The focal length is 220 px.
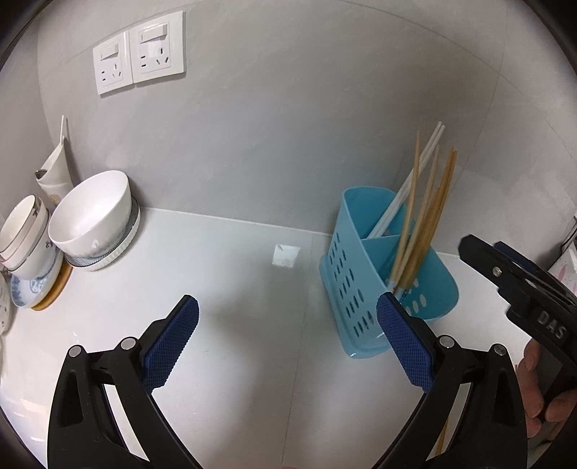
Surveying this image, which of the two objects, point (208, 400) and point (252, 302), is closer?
point (208, 400)

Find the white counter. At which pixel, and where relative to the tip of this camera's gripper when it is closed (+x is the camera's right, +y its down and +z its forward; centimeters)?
(234, 289), offset (-6.9, 3.6, 16.1)

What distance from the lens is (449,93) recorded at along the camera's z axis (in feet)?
0.54

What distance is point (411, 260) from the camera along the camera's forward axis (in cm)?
19.9

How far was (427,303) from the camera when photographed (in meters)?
0.19

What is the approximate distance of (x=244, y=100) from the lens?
222 mm

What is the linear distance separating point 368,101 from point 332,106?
0.04 m

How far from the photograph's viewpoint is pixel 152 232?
34.2 cm

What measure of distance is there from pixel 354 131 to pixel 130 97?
315 mm

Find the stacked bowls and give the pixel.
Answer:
(94, 216)

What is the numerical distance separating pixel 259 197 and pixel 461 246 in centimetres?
27.4

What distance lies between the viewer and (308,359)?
0.772 feet

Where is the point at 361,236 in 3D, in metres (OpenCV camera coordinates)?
(0.101, -0.002, 0.284)

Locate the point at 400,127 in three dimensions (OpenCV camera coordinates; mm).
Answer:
(138, -132, 216)

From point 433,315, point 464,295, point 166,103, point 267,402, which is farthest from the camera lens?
point 464,295

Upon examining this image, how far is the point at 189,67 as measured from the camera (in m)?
0.19

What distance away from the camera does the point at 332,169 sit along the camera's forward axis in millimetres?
278

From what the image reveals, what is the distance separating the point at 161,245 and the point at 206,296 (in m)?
0.13

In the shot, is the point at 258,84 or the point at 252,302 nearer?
the point at 258,84
